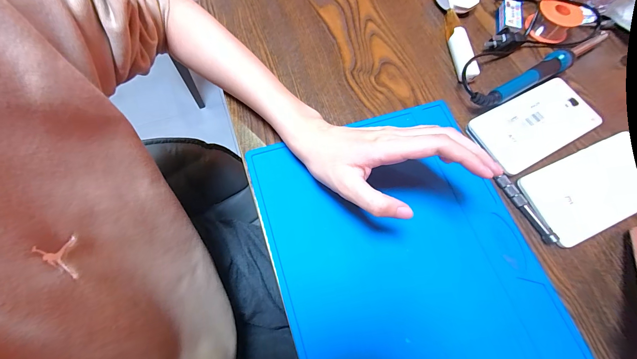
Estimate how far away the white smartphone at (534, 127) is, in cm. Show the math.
Edge pixels: (487, 151), (579, 96)
Physical size across the view ≈ 11.8 cm
Size in the image = √((579 - 487)² + (151 - 96)²) = 107 px
Focal length ≈ 280 px
Depth = focal length · physical size / size in the image = 280 · 11.8 / 107 = 30.9 cm
